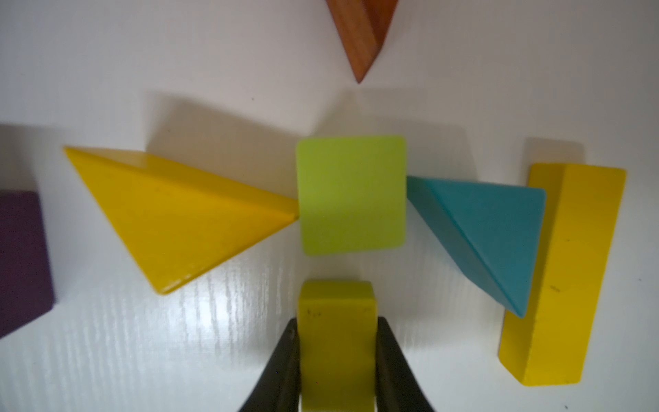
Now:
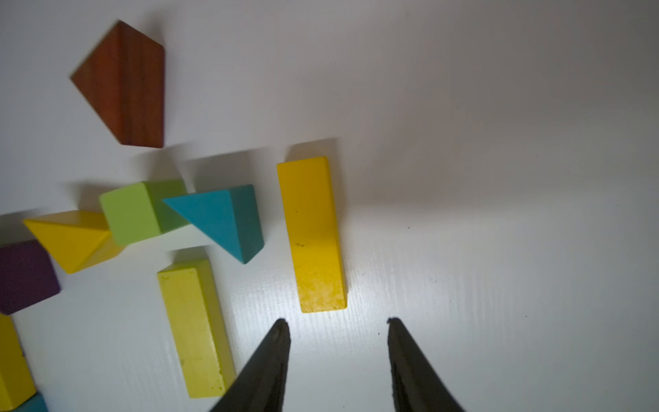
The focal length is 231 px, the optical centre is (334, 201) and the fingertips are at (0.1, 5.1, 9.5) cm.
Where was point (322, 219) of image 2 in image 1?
[595, 258]
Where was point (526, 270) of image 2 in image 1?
out of view
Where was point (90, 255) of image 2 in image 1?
[224, 258]
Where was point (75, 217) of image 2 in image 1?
[156, 167]
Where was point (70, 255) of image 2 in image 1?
[175, 250]
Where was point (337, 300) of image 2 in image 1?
[573, 373]
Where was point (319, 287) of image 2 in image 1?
[556, 353]
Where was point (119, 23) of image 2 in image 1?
out of view
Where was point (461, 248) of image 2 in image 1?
out of view
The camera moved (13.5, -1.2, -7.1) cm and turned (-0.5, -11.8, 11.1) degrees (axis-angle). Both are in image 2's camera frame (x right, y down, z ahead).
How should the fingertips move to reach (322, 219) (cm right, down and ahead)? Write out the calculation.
Same point in image 1: (595, 258)
Lens distortion: small
Without the rotation = (595, 258) rotated by (0.5, 11.8, -11.1) degrees = (748, 201)
Shift in x = 748 - 322 = 426 px
Pixels from centre = 748 - 334 = 414 px
Depth = (focal length · move right - pixels from centre · move ahead) / shift = (231 · 13.5 - 414 · (-7.1)) / 426 = (3118.5 - (-2939.4)) / 426 = 6057.9 / 426 = 14.2 cm
Right of the camera = (x - centre x) · depth / focal length = (322 - 334) · 14.2 / 231 = -0.7 cm
Down from the camera = (y - centre y) · depth / focal length = (219 - 201) · 14.2 / 231 = 1.1 cm
Offset = (right, down, depth) - fingertips = (-0.7, 1.1, 14.2) - (0.1, 5.1, 9.5) = (-0.8, -4.0, 4.7) cm
Between the fingers? no
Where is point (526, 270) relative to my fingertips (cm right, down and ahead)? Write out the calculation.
Same point in image 1: out of view, so can't triangulate
Depth by eye ≈ 15.6 cm
Right of the camera ≈ 12.9 cm
Down from the camera ≈ 4.3 cm
Offset = (right, down, depth) - fingertips = (12.9, 4.3, 15.6) - (0.1, 5.1, 9.5) = (12.8, -0.8, 6.1) cm
Between the fingers? no
